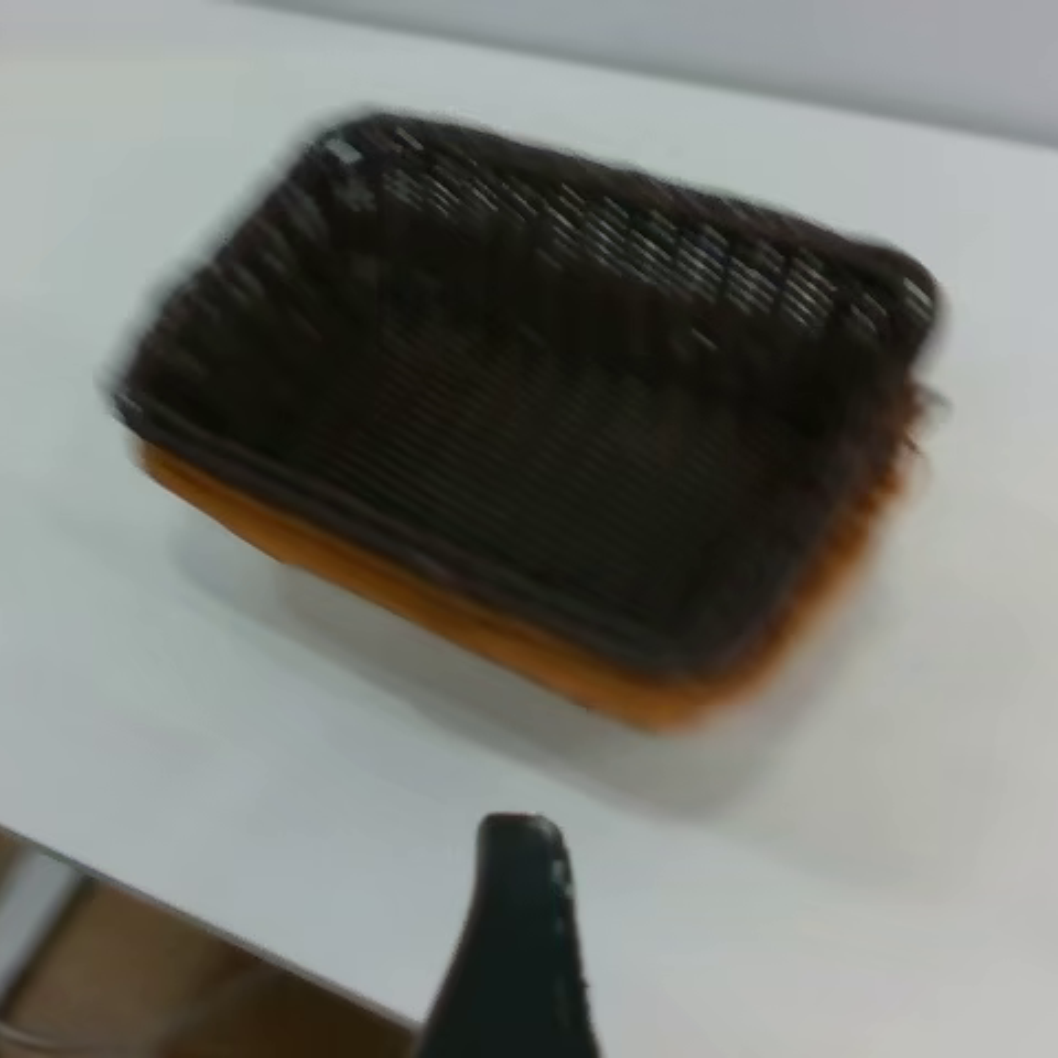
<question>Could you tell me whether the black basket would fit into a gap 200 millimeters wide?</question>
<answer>No</answer>
